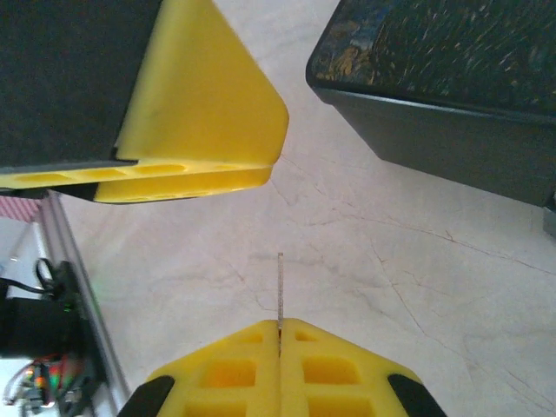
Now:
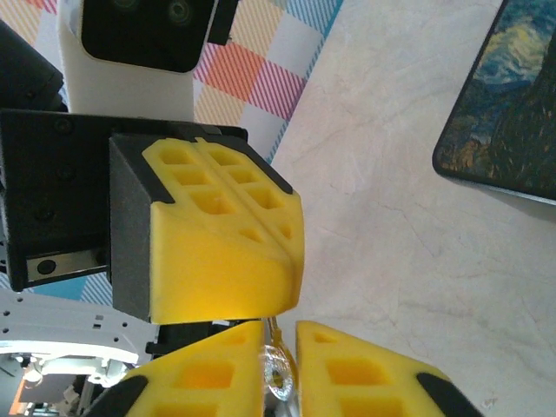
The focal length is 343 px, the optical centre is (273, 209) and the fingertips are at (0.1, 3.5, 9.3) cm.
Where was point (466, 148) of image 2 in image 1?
[345, 56]
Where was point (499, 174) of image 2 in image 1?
[380, 80]
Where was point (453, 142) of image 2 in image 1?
[331, 50]
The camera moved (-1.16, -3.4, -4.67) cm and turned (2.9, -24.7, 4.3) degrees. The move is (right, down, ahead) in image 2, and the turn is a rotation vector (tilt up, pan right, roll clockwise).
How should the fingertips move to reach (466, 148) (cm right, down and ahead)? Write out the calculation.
Same point in image 1: (345, 56)
Lens distortion: small
Corrected for the turn = (345, 56) rotated by (-2.9, 24.7, -4.3) degrees = (508, 36)
Parallax in y = 36 - 148 = -112 px
Pixels from centre = 36 - 209 = -173 px
Depth = (focal length * move down - pixels from centre * move ahead) / parallax = (343 * (-3.4) - (-173) * (-4.67)) / (-112) = (-1166.2 - 807.91) / (-112) = -1974.11 / (-112) = 17.6 cm
Right of the camera = (x - centre x) * depth / focal length = (466 - 273) * 17.6 / 343 = 9.9 cm
Down from the camera = (y - centre y) * depth / focal length = (148 - 209) * 17.6 / 343 = -3.1 cm
From the fingertips = (right, down, depth) - fingertips = (9.9, -3.1, 17.6) - (0.1, 3.5, 9.3) = (9.8, -6.6, 8.3) cm
Between the fingers? no
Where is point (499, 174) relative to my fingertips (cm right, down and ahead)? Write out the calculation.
Same point in image 1: (380, 80)
Lens distortion: small
Corrected for the turn = (380, 80) rotated by (-2.9, 24.7, -4.3) degrees = (563, 52)
Parallax in y = 52 - 174 = -122 px
Pixels from centre = 52 - 209 = -157 px
Depth = (focal length * move down - pixels from centre * move ahead) / parallax = (343 * (-3.4) - (-157) * (-4.67)) / (-122) = (-1166.2 - 733.19) / (-122) = -1899.39 / (-122) = 15.6 cm
Right of the camera = (x - centre x) * depth / focal length = (499 - 273) * 15.6 / 343 = 10.3 cm
Down from the camera = (y - centre y) * depth / focal length = (174 - 209) * 15.6 / 343 = -1.6 cm
From the fingertips = (right, down, depth) - fingertips = (10.3, -1.6, 15.6) - (0.1, 3.5, 9.3) = (10.2, -5.1, 6.3) cm
Between the fingers? no
